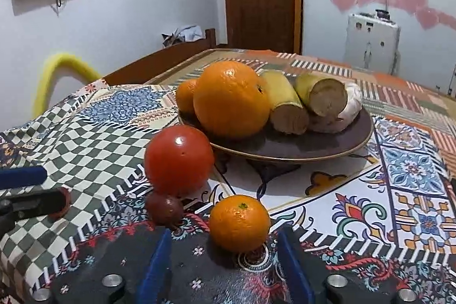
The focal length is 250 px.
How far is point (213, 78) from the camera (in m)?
0.18
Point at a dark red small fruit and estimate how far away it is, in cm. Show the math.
Location: (164, 208)
Endpoints: (144, 205), (183, 216)
Span in pixels = sqrt((183 - 144)**2 + (216 - 205)**2) = 41 px
Physical span ~ 2.7 cm
Distance = focal length * physical span / span in pixels = 250 * 2.7 / 41 = 16.5 cm
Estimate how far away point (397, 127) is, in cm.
24.6
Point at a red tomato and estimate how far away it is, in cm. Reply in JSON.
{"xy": [178, 160], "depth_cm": 15.2}
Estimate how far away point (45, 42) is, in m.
0.93
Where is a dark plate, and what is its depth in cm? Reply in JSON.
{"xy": [309, 147], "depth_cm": 19.8}
